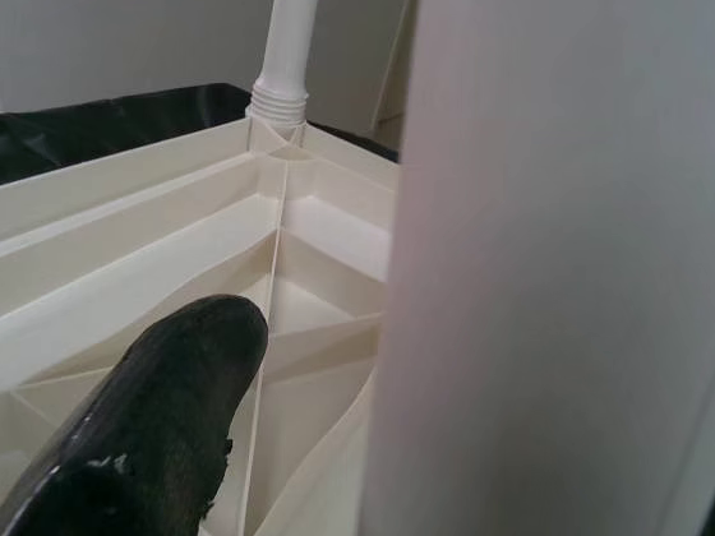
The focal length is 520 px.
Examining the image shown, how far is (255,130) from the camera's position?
40.8 cm

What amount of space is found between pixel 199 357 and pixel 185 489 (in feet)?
0.058

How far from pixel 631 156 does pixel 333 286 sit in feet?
0.847

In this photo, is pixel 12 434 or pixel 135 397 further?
pixel 12 434

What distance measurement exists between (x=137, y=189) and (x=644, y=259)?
325 mm

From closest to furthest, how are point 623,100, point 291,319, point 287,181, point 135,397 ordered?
point 623,100
point 135,397
point 291,319
point 287,181

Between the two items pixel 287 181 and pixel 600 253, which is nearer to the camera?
pixel 600 253

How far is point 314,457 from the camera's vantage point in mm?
208

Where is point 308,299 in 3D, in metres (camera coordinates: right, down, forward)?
(-0.028, 0.017, 0.293)

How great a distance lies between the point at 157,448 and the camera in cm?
6.1

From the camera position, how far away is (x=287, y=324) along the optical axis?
0.884ft

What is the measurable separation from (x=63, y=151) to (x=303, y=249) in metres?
0.214

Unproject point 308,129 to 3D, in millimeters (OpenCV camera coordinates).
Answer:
(-38, -106, 394)

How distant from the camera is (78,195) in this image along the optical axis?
0.956ft

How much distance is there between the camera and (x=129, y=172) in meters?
0.322

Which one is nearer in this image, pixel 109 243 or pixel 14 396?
pixel 14 396

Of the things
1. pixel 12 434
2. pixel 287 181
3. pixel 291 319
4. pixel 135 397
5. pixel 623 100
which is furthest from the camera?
pixel 287 181

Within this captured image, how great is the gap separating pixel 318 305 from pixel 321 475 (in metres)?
0.106

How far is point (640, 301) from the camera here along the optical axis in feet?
0.150

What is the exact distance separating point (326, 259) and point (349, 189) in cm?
9.3

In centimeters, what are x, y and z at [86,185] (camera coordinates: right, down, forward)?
(-15.6, -4.7, 29.7)

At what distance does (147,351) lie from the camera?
0.241 feet

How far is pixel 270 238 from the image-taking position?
311mm
